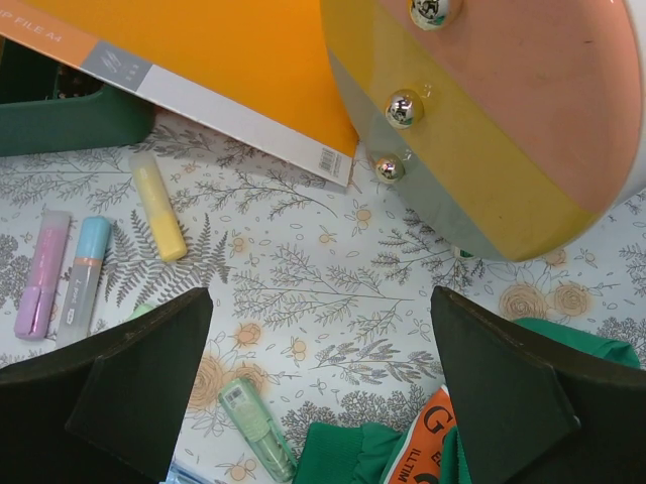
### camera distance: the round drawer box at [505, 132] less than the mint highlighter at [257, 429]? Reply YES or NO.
YES

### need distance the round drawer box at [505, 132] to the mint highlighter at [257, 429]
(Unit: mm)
roughly 265mm

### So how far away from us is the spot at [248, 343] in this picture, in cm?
roughly 33.5cm

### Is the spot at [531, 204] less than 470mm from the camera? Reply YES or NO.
YES

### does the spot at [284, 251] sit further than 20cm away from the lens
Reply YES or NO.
YES

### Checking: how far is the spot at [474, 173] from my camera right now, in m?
roughly 0.226m

